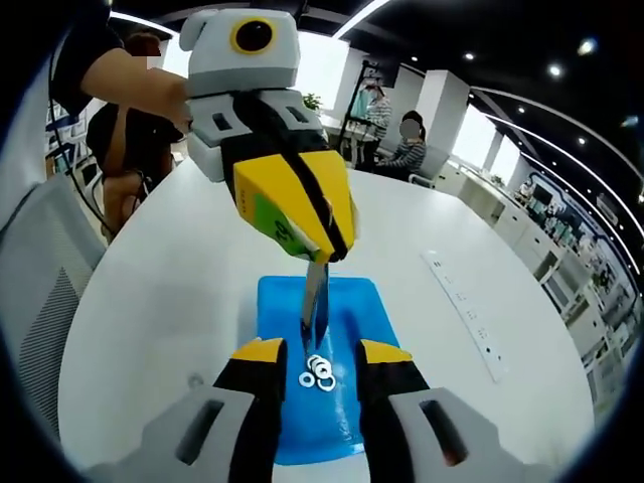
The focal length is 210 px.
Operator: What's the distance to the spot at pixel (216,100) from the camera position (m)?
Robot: Close to 0.098 m.
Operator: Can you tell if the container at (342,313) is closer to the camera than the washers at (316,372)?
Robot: No
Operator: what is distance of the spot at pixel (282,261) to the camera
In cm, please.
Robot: Somewhere near 29.3 cm.
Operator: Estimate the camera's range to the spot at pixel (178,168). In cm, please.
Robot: Roughly 46.0 cm.
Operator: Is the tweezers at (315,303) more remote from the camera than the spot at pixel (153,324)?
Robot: No
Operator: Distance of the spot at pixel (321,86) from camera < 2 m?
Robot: No
